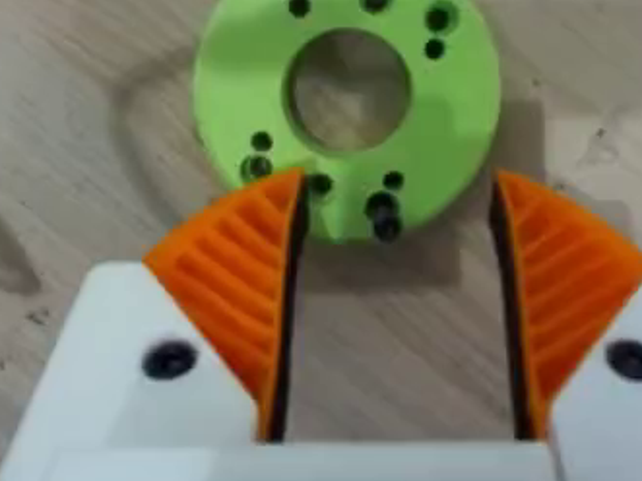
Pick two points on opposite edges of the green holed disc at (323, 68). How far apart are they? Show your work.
Actual size ≈ 9.1 cm
Opposite edges: (217, 4), (481, 164)
Size in the image = sqrt((481 - 217)^2 + (164 - 4)^2) = 309 px
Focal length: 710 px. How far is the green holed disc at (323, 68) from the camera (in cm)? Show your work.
Depth = focal length * actual size / size in the image = 710 * 9.1 / 309 = 20.9 cm
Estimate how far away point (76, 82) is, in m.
0.222
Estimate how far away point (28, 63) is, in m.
0.221
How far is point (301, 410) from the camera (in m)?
0.236
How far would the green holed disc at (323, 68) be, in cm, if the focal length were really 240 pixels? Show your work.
Depth = focal length * actual size / size in the image = 240 * 9.1 / 309 = 7.1 cm
